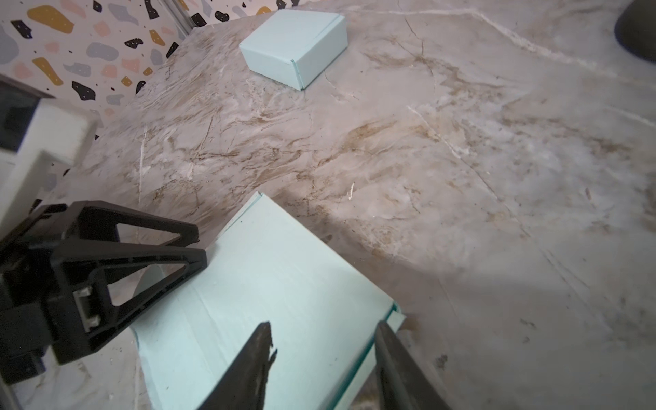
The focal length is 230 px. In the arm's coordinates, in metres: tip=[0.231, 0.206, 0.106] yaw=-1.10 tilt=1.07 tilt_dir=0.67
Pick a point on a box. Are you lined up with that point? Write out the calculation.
Box: pixel (299, 40)
Spot straight below the gripper: (348, 341)
Offset right in the image ≈ -0.044 m
Offset up in the image ≈ 0.351 m
Image right, in the arm's axes = (cos(yaw), sin(yaw)) = (cos(-1.10), sin(-1.10)) = (0.454, -0.891)
Image up, in the arm's axes = (-sin(yaw), cos(yaw)) = (0.891, 0.454)
Move = offset right * image right + offset up * image up = -0.044 * (0.454, -0.891) + 0.351 * (0.891, 0.454) = (0.293, 0.199) m
Goal = tip + move = (0.231, 0.206) + (0.293, 0.199) = (0.524, 0.405) m
Distance to move = sqrt(0.293^2 + 0.199^2) = 0.354 m
Lined up (within 0.02 m)? 0.354 >= 0.02, so no
